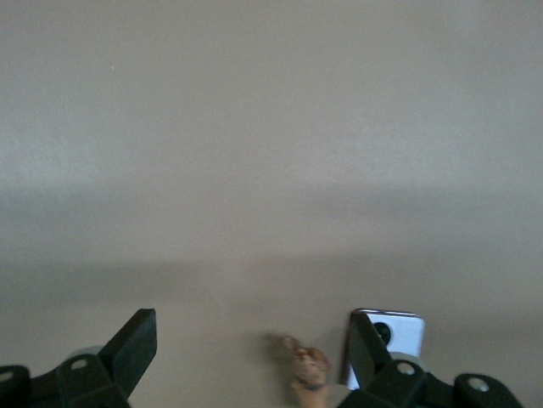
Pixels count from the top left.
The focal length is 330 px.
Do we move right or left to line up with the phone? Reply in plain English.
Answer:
Right.
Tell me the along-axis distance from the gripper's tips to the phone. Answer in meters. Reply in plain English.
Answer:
0.169 meters or so.
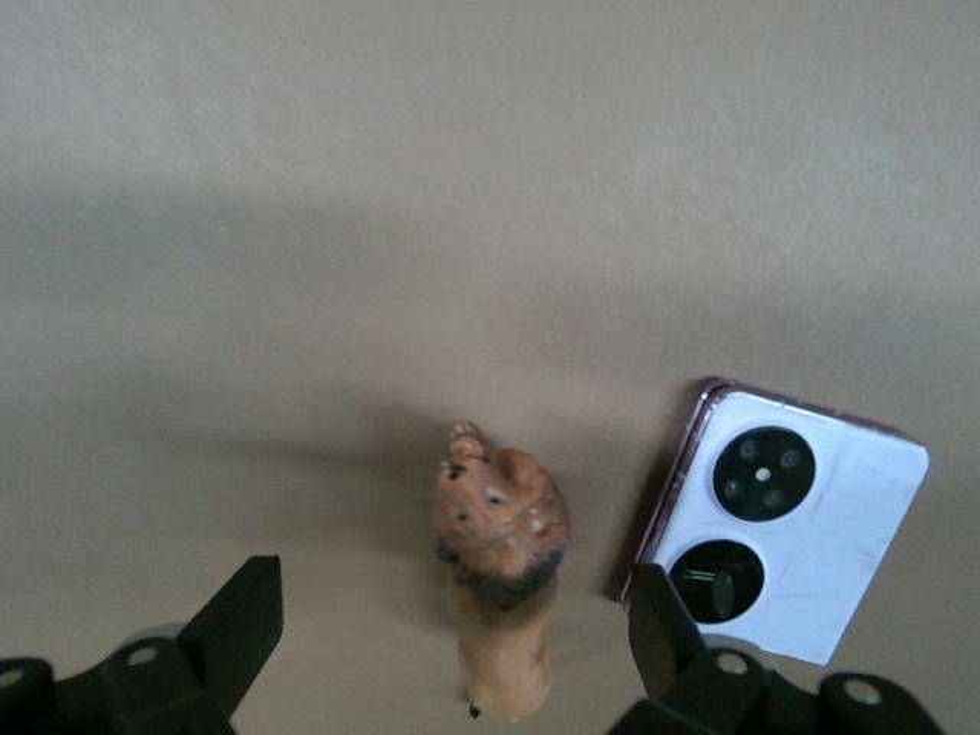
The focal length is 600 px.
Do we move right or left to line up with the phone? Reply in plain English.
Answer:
Right.
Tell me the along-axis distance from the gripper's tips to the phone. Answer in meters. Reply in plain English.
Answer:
0.016 meters or so.
